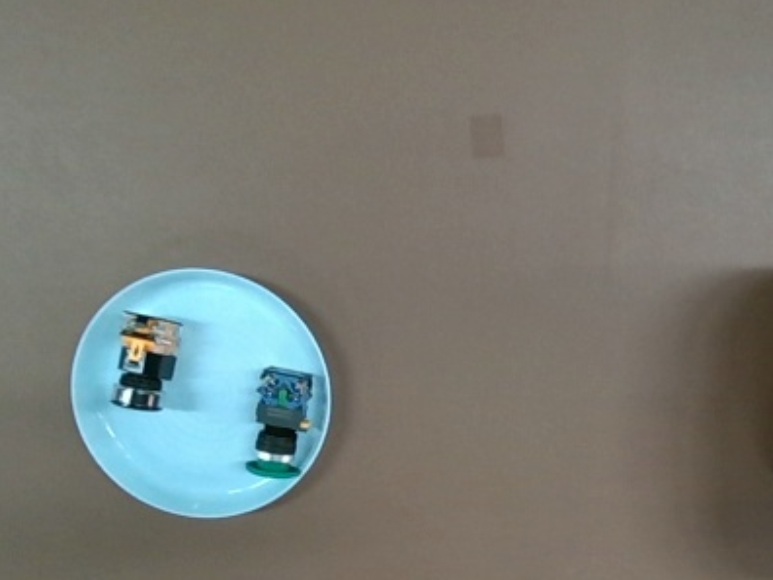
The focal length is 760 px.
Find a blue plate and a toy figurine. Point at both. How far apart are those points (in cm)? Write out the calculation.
Blue plate: at (178, 457), depth ≈ 57.2 cm
Toy figurine: at (149, 336), depth ≈ 52.2 cm
Difference across the image ≈ 8.7 cm
Depth difference = 57.2 - 52.2 = 5.0 cm
Distance = √(difference across the image² + depth difference²) = √(8.7² + 5.0²) = 10.0 cm
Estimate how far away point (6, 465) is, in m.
0.57
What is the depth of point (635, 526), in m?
0.61
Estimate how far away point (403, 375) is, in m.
0.58
